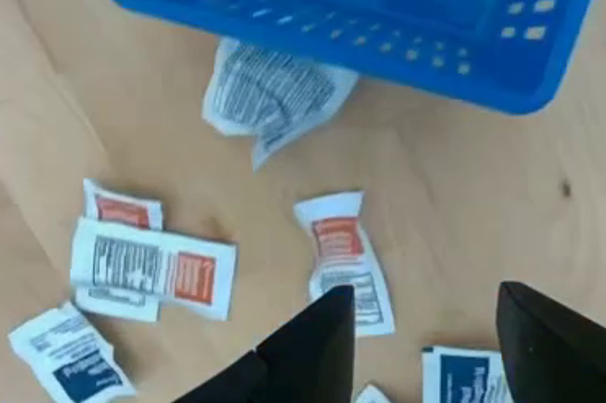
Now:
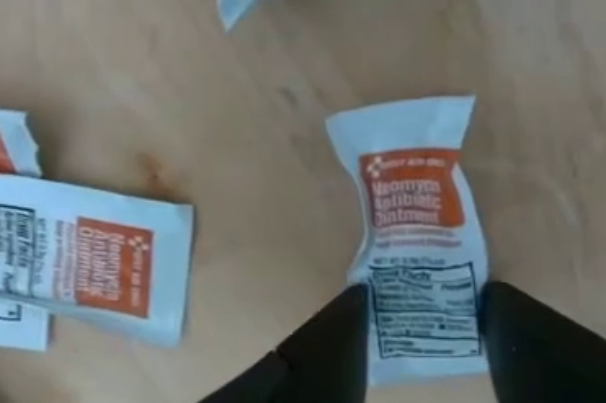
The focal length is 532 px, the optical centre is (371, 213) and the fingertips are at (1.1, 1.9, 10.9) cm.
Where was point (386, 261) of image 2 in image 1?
[328, 274]
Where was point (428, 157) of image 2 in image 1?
[343, 221]
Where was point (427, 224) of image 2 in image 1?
[346, 254]
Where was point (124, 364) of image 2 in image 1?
[196, 330]
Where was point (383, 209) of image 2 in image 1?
[324, 247]
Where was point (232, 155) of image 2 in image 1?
[255, 221]
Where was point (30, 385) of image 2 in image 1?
[146, 341]
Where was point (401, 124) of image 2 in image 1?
[329, 206]
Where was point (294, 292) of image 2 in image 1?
[284, 290]
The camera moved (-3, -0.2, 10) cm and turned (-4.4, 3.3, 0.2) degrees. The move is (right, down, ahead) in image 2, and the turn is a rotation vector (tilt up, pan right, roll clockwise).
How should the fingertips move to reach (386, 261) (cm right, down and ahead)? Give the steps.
Match in image 1: (328, 274)
Lens distortion: small
Without the rotation = (328, 274) rotated by (4.4, -3.3, -0.2) degrees = (297, 233)
Parallax in x = 297 - 386 = -89 px
Pixels from centre = 297 - 371 = -74 px
Depth = (focal length × move right - pixels from centre × move ahead) / parallax = (532 × (-3) - (-74) × 10) / (-89) = (-1596 - (-740)) / (-89) = -856 / (-89) = 9.6 cm
Right of the camera = (x - centre x) × depth / focal length = (386 - 371) × 9.6 / 532 = 0.3 cm
Down from the camera = (y - centre y) × depth / focal length = (261 - 213) × 9.6 / 532 = 0.9 cm
Offset = (right, down, depth) - fingertips = (0.3, 0.9, 9.6) - (1.1, 1.9, 10.9) = (-0.8, -1.0, -1.3) cm
Between the fingers? maybe
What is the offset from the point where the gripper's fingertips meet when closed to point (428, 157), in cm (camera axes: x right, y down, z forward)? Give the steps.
Match in image 1: (343, 221)
Lens distortion: small
Without the rotation = (343, 221) rotated by (4.4, -3.3, -0.2) degrees = (312, 180)
Parallax in x = 312 - 428 = -116 px
Pixels from centre = 312 - 371 = -59 px
Depth = (focal length × move right - pixels from centre × move ahead) / parallax = (532 × (-3) - (-59) × 10) / (-116) = (-1596 - (-590)) / (-116) = -1006 / (-116) = 8.7 cm
Right of the camera = (x - centre x) × depth / focal length = (428 - 371) × 8.7 / 532 = 0.9 cm
Down from the camera = (y - centre y) × depth / focal length = (157 - 213) × 8.7 / 532 = -0.9 cm
Offset = (right, down, depth) - fingertips = (0.9, -0.9, 8.7) - (1.1, 1.9, 10.9) = (-0.2, -2.8, -2.2) cm
Between the fingers? no
